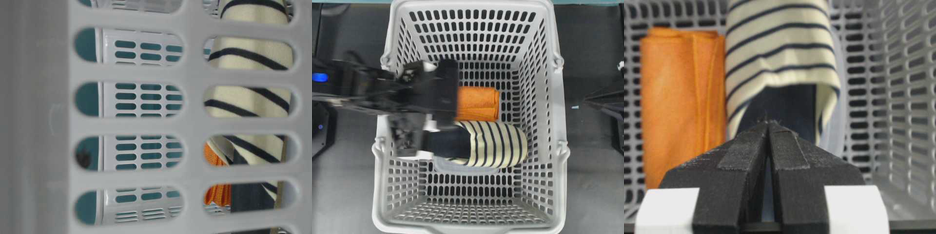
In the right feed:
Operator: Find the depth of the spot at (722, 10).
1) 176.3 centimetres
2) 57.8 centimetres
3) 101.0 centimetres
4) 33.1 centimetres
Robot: 4
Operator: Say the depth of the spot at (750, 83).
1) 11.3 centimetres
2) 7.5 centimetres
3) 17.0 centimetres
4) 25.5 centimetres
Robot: 4
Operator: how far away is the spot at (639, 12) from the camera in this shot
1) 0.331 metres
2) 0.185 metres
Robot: 1
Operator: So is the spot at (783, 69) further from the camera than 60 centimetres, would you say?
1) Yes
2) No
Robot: 2
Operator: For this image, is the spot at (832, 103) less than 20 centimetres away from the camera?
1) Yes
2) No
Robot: 2
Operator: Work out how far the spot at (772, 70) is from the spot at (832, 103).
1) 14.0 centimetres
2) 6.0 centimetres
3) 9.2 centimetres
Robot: 2
